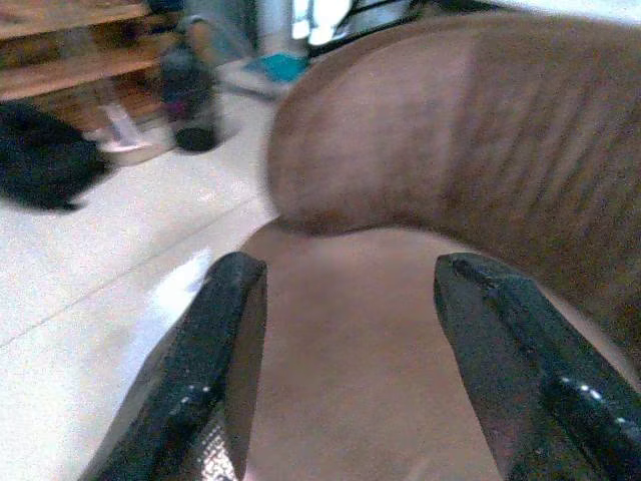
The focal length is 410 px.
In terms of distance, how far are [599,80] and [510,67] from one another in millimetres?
118

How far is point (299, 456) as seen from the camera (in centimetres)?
45.6

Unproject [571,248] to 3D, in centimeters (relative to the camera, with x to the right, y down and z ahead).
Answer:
(37.5, 1.5, 59.8)

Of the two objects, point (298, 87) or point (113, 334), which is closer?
point (298, 87)

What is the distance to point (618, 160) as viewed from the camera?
0.55m

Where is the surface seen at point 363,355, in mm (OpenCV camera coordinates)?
(57, 154, 530)

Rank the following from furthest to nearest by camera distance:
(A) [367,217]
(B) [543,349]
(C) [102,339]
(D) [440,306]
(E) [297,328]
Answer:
(C) [102,339]
(A) [367,217]
(E) [297,328]
(D) [440,306]
(B) [543,349]

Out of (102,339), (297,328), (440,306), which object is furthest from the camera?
(102,339)

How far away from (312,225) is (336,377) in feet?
0.90

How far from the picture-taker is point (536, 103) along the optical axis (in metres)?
0.59

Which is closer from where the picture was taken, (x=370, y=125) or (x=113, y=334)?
(x=370, y=125)

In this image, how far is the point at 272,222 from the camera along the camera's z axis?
2.495 ft

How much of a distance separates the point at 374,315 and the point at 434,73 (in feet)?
1.25

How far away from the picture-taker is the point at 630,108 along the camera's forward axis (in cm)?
53.7

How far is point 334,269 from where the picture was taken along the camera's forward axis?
64.7cm

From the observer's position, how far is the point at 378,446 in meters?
0.45

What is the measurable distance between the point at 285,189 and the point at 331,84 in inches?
6.99

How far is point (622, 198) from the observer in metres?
0.55

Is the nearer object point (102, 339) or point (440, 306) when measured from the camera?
point (440, 306)

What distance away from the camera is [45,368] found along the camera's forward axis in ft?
2.96

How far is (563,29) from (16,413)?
3.961 ft

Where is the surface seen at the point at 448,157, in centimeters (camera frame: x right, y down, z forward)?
(21.1, -13.1, 66.3)

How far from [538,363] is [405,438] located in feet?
1.50
